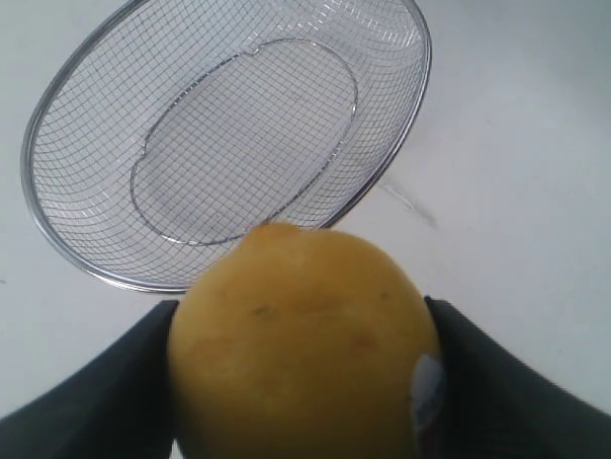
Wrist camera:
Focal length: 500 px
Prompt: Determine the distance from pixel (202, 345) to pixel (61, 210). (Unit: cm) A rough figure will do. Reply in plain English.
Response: Measured point to point, pixel (202, 345) and pixel (61, 210) are 27 centimetres apart.

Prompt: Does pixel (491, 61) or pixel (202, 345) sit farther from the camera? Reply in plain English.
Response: Depth comparison of pixel (491, 61) and pixel (202, 345): the farther is pixel (491, 61).

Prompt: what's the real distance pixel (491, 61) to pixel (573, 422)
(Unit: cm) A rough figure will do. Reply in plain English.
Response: A string stretched from pixel (491, 61) to pixel (573, 422) would measure 41 centimetres.

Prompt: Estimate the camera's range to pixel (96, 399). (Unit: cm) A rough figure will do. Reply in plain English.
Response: The camera's distance to pixel (96, 399) comes out to 8 centimetres.

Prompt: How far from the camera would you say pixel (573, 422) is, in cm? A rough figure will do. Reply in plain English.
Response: In this image, the depth of pixel (573, 422) is roughly 7 centimetres.

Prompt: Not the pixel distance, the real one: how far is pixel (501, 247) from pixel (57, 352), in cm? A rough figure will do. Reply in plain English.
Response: As the crow flies, pixel (501, 247) to pixel (57, 352) is 30 centimetres.

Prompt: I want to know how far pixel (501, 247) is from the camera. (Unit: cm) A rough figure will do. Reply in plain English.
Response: The distance between the lens and pixel (501, 247) is 35 centimetres.

